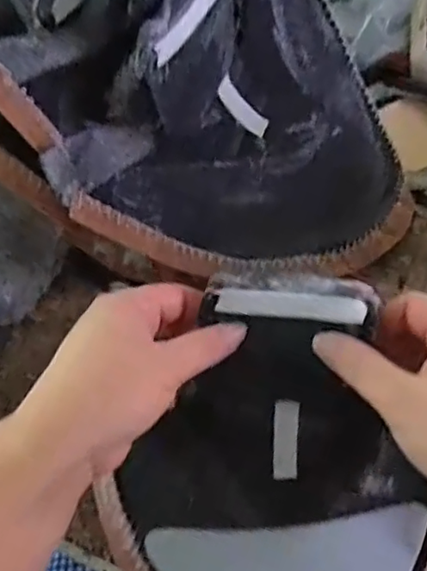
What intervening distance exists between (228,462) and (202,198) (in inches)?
6.59

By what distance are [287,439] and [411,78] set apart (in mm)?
316

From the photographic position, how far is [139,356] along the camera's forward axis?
0.28m

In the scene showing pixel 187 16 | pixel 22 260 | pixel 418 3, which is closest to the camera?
pixel 187 16

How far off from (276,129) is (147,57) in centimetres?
11.6

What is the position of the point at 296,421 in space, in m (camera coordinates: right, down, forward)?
(0.045, 0.073, 0.323)

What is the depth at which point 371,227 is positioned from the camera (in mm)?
413

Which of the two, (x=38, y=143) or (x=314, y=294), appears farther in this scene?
(x=38, y=143)

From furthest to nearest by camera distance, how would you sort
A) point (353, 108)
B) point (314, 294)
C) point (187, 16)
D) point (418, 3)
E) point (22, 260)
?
point (418, 3) > point (353, 108) > point (22, 260) > point (187, 16) > point (314, 294)

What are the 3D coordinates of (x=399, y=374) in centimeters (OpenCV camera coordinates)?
(8.3, 4.1, 27.3)

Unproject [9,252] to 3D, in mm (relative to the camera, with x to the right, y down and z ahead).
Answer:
(-128, -19, 394)

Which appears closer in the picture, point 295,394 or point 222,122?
point 295,394

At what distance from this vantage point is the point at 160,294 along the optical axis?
0.31 metres

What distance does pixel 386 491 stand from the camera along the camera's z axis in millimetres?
325

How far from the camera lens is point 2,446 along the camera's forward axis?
258 millimetres

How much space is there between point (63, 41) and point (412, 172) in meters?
0.26

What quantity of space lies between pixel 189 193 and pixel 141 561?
8.73 inches

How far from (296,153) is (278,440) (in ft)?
0.65

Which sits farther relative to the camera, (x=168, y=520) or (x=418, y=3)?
(x=418, y=3)

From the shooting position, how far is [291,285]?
31.3cm

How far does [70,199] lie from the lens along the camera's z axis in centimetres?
36.0

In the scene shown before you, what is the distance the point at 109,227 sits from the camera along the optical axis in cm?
36.8

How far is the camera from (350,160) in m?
0.43
